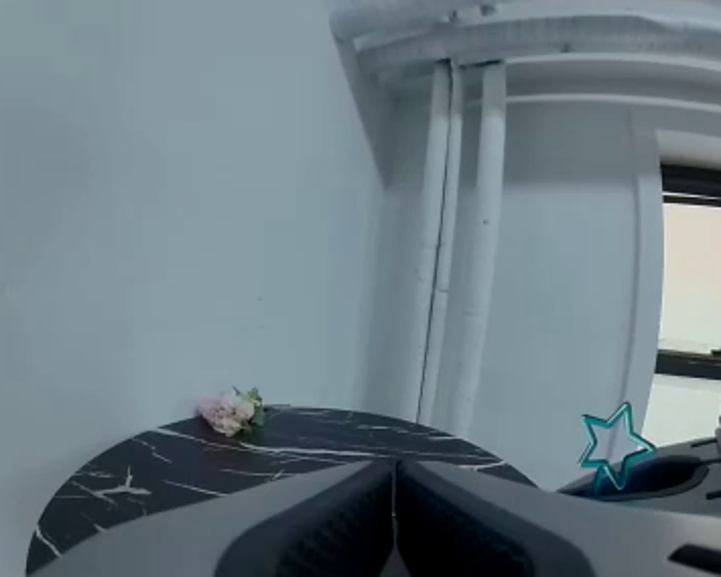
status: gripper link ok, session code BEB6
(1) Checking: how far is the spot at pixel 525,45 from the point near 612,443 (centimeters)?
Solution: Around 155.2 centimetres.
(2) Any idea how far the spot at pixel 273,222 is from the spot at pixel 478,122 (centimeters)?
Solution: Looks like 85.8 centimetres.
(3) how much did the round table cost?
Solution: can't tell from the photo
(4) For the spot at pixel 273,222 and the spot at pixel 478,122, whose distance to the camera is larger?
Solution: The spot at pixel 478,122, I'd say.
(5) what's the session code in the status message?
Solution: it's BEB6
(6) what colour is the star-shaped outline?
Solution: it's teal.
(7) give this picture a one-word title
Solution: corner
(8) how far between the spot at pixel 520,385 and the spot at pixel 575,366
Give it in centimeters.
Solution: About 22.8 centimetres, straight-line.
